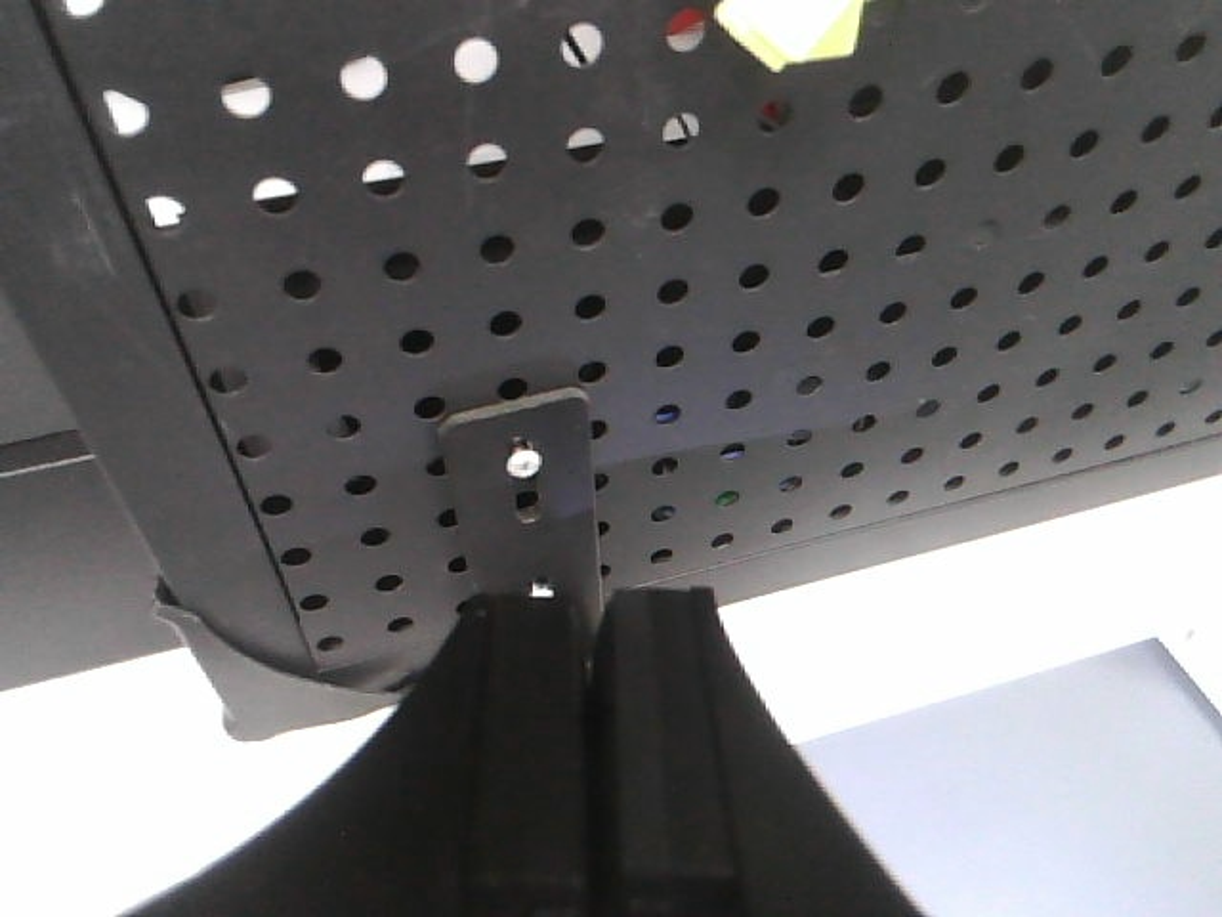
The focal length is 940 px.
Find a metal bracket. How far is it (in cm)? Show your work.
Pixel: (520, 463)
Edges: (459, 521), (593, 511)
Size in pixels = √((593 − 459)² + (521 − 511)²) = 134 px
Actual size ≈ 2.9 cm
Depth = focal length × actual size ÷ size in pixels = 940 × 2.9 ÷ 134 = 20.3 cm
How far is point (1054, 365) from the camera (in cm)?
22.0
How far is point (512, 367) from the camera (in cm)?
17.6
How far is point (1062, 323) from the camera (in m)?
0.214
